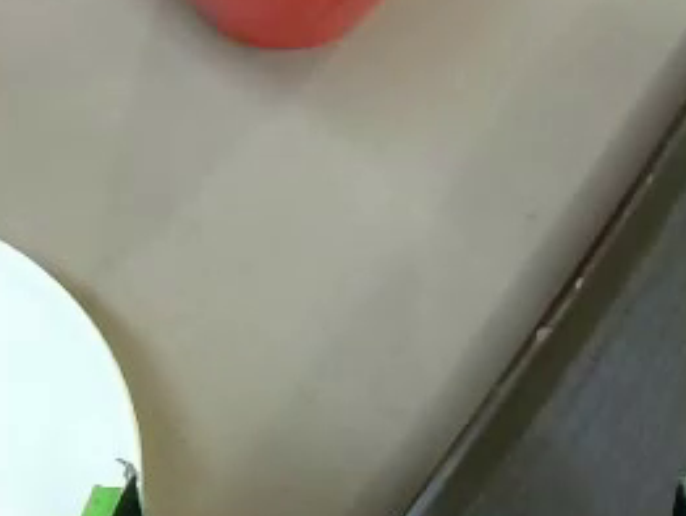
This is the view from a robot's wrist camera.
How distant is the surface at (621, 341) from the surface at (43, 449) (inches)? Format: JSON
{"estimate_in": 6.1}
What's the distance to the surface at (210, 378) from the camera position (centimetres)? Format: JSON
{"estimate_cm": 24.7}
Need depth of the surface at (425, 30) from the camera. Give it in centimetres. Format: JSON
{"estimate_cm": 26.4}
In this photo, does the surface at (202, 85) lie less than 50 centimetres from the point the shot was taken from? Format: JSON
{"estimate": true}
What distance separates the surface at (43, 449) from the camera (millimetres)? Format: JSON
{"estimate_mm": 194}
